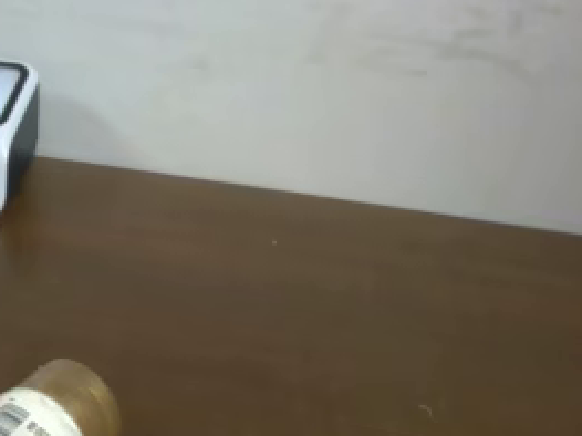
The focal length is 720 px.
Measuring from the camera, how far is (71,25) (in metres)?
0.58

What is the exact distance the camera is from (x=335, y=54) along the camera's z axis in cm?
59.2

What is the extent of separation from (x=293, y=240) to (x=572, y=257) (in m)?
0.22

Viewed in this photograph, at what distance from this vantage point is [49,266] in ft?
1.52

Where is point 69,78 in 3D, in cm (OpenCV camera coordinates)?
(-19.0, -12.1, 59.9)

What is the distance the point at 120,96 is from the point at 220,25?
10.3 cm

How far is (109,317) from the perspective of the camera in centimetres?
42.3

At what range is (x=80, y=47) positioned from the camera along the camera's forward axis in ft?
1.93

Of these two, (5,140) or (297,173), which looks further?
(297,173)

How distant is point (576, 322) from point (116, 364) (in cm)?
31.1

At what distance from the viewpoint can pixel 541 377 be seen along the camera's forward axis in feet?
1.48

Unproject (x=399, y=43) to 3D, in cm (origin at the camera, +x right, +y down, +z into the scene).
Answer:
(7.9, -13.4, 59.0)

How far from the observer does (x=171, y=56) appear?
0.59m

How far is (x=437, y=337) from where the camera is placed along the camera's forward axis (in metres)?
0.47

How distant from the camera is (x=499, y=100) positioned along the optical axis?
60.9cm

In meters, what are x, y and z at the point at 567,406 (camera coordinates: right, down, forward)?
(0.149, 0.105, 0.431)

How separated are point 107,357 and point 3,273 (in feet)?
0.36

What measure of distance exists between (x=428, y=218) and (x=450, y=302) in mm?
134

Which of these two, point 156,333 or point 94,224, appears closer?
point 156,333

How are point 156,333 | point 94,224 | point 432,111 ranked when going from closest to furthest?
point 156,333, point 94,224, point 432,111

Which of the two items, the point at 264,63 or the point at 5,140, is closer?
the point at 5,140

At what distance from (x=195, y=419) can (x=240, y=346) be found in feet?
0.24

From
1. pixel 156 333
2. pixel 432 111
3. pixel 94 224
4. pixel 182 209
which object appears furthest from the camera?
pixel 432 111
